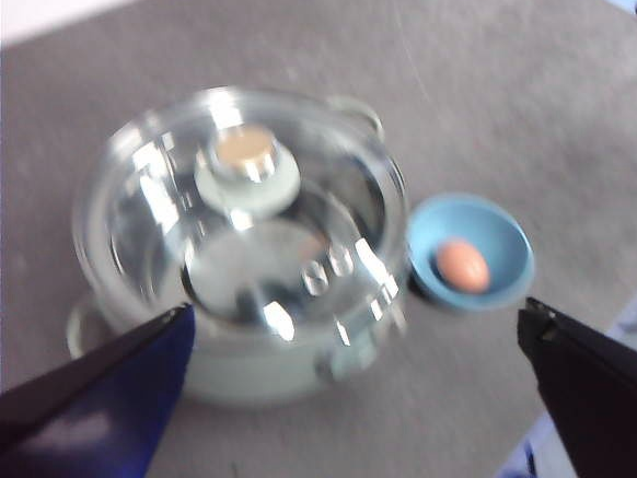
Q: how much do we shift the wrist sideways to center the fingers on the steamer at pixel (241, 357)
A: Left: 73 mm
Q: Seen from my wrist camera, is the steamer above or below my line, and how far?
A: Down: 119 mm
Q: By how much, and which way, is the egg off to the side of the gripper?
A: Right: 100 mm
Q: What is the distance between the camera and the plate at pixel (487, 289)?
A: 473 mm
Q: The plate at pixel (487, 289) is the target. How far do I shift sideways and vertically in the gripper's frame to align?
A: Right: 123 mm / down: 159 mm
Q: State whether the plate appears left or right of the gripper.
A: Right
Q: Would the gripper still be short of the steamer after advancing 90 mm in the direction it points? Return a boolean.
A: True
